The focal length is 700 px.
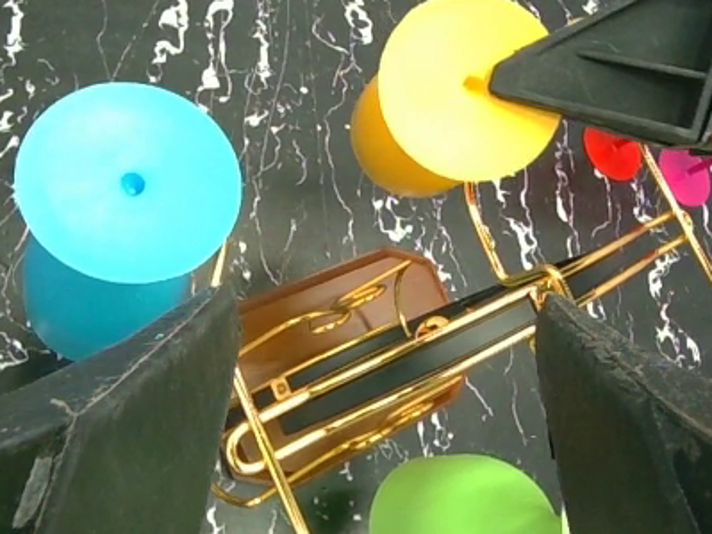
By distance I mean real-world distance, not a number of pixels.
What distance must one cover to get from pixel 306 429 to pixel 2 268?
313 mm

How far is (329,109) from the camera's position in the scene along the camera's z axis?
0.604 m

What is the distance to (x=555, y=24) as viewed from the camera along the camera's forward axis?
0.735m

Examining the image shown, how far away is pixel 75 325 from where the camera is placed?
1.026 feet

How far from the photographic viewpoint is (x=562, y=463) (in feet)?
0.407

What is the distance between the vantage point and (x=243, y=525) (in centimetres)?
49.5

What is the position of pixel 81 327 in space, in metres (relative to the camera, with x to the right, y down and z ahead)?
(-0.119, 0.026, 0.313)

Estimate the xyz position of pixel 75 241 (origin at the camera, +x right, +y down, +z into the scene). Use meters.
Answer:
(-0.093, -0.009, 0.237)

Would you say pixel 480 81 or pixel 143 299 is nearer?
pixel 480 81

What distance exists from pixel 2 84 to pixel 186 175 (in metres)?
0.335

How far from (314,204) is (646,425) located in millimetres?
502

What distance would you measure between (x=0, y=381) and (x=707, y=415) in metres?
0.470

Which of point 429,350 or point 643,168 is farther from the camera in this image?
point 643,168

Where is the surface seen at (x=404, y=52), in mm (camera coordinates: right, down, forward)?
(19, -83, 266)

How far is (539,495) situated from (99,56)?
1.455 ft

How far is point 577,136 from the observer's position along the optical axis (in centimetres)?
70.3

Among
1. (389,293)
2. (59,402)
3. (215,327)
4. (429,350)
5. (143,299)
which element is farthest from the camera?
(389,293)

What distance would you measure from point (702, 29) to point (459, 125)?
3.86 inches

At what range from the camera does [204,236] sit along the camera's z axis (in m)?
0.251

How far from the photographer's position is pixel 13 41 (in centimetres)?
51.9

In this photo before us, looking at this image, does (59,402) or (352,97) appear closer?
(59,402)

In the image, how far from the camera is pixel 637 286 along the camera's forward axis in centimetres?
67.9

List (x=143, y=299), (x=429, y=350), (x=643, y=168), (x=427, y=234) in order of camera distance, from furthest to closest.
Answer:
(x=643, y=168), (x=427, y=234), (x=143, y=299), (x=429, y=350)
